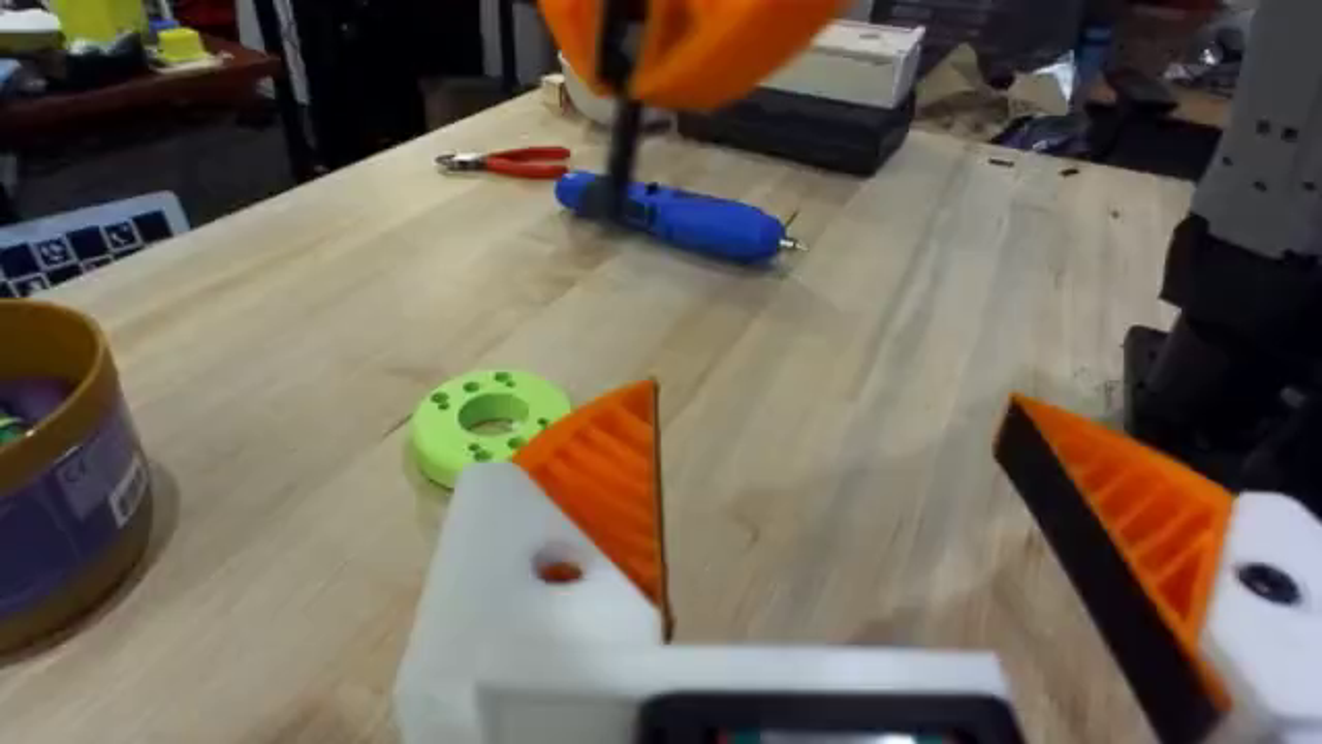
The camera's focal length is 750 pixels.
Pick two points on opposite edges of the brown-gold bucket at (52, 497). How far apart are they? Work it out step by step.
Actual span ~ 13.3 cm
Edges: (77, 313), (77, 621)
Span in the image = 621 - 313 = 308 px
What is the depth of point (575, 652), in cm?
11.2
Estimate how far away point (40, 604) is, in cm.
29.9
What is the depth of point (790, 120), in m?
0.78
